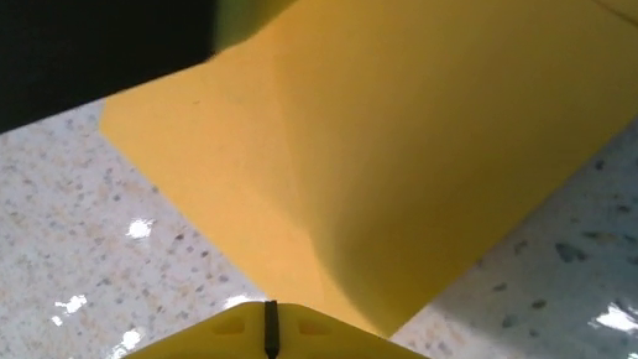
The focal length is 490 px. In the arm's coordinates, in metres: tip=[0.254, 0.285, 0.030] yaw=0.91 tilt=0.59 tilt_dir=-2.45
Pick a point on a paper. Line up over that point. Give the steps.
Paper: pixel (413, 131)
Where the gripper would land: (326, 273)
Offset right in the image ≈ 0.017 m
Offset up in the image ≈ 0.036 m
Image right, in the arm's axes = (cos(yaw), sin(yaw)) = (cos(0.91), sin(0.91)) = (0.614, 0.790)
Image up, in the arm's axes = (-sin(yaw), cos(yaw)) = (-0.790, 0.614)
Move = offset right × image right + offset up × image up = 0.017 × (0.614, 0.790) + 0.036 × (-0.790, 0.614) = (-0.018, 0.036) m
New position = tip + move = (0.254, 0.285) + (-0.018, 0.036) = (0.236, 0.321) m
Length of the move = √((-0.018)² + 0.036²) = 0.040 m
Lined up to begin with (within 0.02 m)? 0.040 ≥ 0.02, so no
